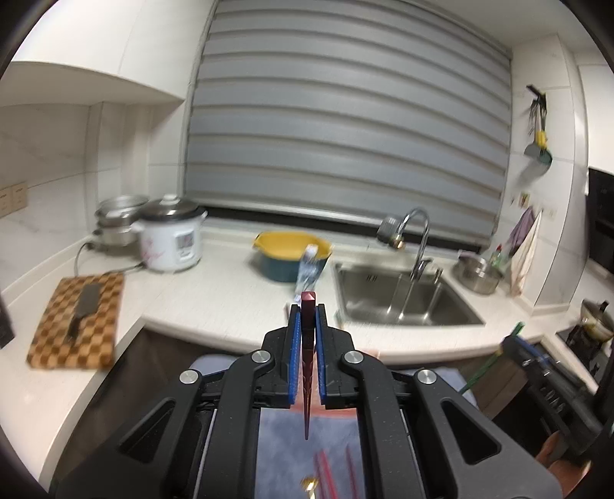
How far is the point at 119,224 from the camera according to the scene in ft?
2.204

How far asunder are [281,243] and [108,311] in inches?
26.90

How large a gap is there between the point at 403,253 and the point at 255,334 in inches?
32.43

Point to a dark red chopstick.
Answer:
(307,346)

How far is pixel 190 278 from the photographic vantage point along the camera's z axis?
2.436ft

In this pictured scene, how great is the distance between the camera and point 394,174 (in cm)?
98.8

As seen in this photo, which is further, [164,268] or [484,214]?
[484,214]

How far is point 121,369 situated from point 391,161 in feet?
4.092

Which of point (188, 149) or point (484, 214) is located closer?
point (188, 149)

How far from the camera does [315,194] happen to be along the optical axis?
1029mm

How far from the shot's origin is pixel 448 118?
0.870 m

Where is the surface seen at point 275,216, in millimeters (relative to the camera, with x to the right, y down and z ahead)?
(-150, -155, 1106)

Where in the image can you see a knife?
(80, 318)

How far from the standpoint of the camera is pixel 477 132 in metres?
0.882

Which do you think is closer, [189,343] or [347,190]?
[189,343]

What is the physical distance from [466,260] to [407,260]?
13.07 inches

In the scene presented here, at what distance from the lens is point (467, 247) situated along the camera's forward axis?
1158mm

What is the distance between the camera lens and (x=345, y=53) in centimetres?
77.7

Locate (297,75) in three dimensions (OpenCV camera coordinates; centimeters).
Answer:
(-4.1, -75.5, 82.6)
